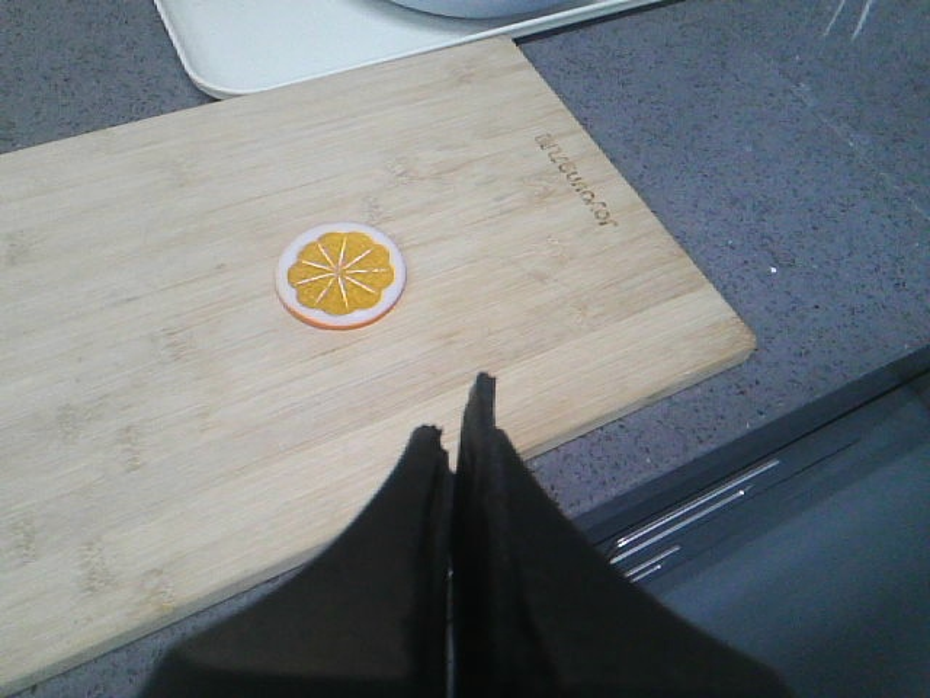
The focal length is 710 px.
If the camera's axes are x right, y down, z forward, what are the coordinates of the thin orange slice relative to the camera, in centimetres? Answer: (-5.5, -1.6, 31.4)
